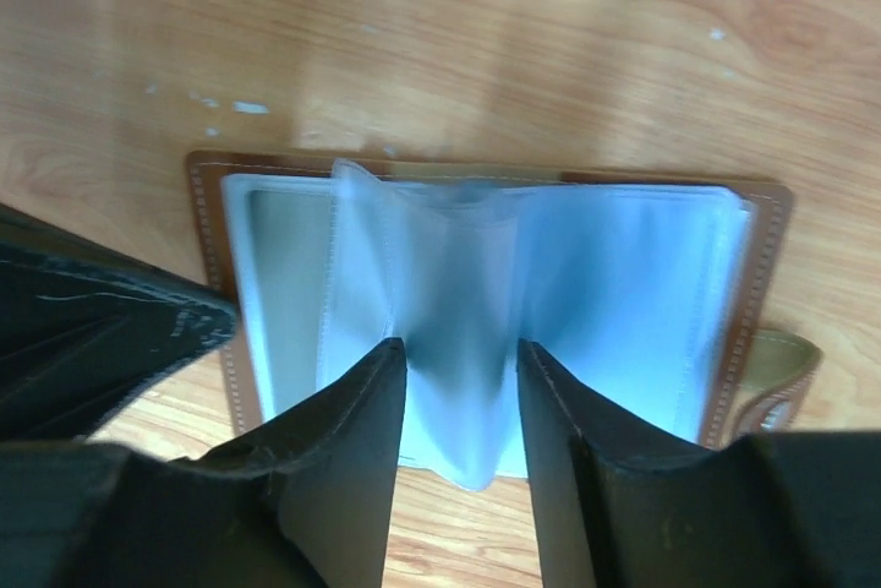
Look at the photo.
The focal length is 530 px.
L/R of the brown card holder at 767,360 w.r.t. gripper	Right
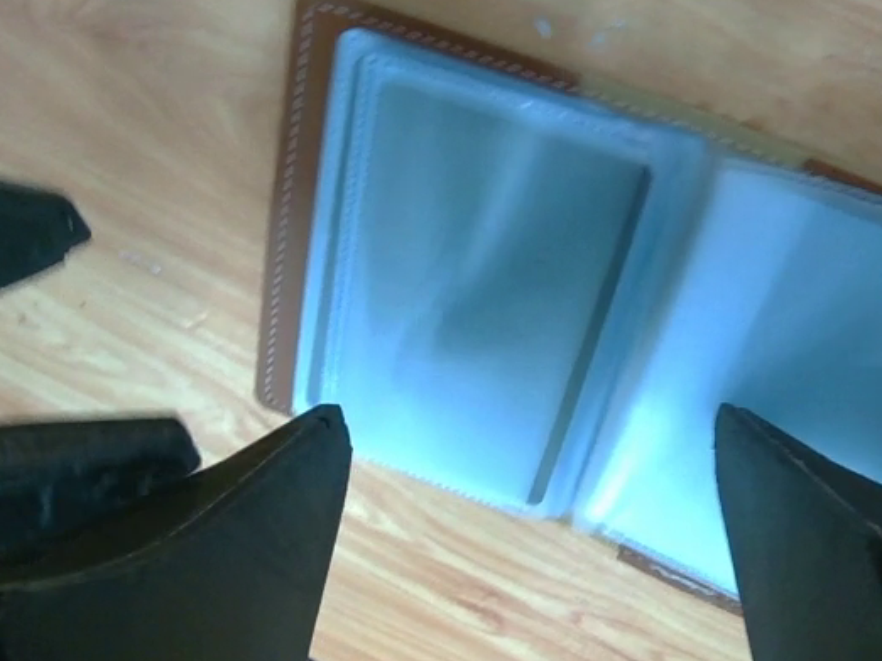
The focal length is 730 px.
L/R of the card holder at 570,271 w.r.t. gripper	Right
